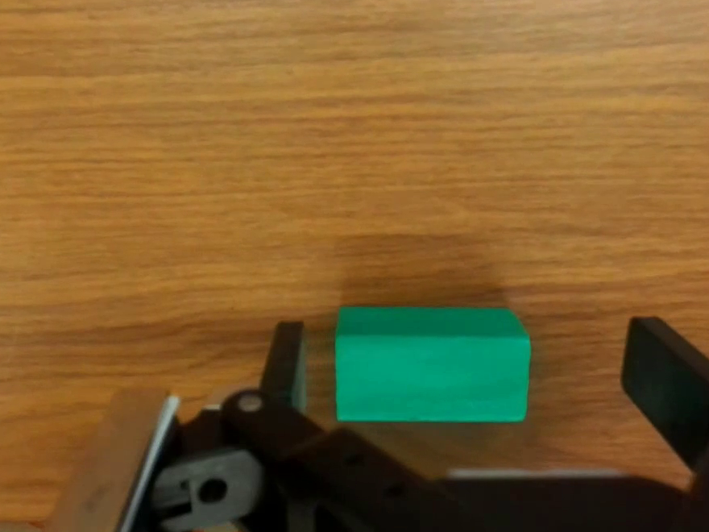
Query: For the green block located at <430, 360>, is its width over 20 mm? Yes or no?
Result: yes
